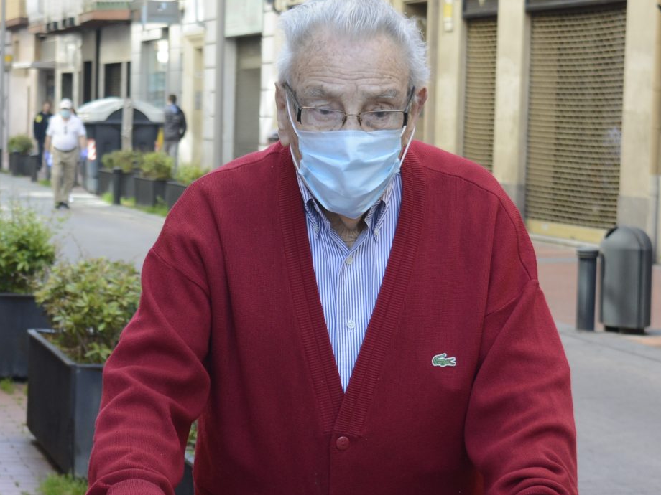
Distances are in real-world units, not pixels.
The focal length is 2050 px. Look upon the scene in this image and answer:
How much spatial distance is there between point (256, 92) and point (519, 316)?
135ft

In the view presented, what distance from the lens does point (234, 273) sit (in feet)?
10.1

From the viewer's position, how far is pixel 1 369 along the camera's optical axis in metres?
13.5

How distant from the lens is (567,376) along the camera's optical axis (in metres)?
3.07

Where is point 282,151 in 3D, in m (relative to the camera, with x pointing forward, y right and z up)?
(3.20, -0.08, 0.15)

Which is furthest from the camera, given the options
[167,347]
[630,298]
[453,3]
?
[453,3]

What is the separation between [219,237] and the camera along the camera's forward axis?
312cm

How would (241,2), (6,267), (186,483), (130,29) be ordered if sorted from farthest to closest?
(130,29) → (241,2) → (6,267) → (186,483)

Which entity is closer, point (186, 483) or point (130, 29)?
point (186, 483)

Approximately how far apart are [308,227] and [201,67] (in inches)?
1760

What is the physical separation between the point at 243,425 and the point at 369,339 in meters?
0.23

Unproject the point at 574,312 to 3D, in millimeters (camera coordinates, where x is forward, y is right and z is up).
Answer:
(19518, 2300, -617)

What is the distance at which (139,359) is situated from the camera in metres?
3.05

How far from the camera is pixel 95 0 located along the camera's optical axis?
5504 cm

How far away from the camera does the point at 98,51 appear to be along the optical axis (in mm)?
59070

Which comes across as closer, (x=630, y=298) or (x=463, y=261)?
(x=463, y=261)

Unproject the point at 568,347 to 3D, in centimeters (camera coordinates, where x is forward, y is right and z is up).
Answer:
(1621, 187, -79)

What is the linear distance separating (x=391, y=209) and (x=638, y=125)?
22.6 m

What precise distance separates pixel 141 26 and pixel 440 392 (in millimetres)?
50831

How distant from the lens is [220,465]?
3110mm

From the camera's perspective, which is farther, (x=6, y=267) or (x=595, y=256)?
(x=595, y=256)

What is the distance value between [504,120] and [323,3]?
2726cm

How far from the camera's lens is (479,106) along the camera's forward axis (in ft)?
106
